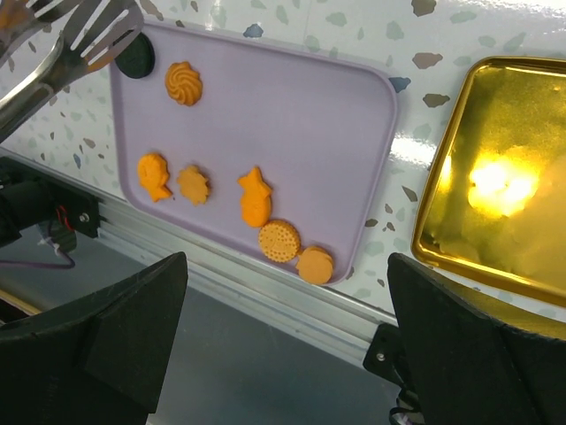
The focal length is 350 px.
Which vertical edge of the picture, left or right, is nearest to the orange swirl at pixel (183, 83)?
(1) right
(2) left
2
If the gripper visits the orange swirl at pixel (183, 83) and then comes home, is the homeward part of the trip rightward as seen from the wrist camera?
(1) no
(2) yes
2
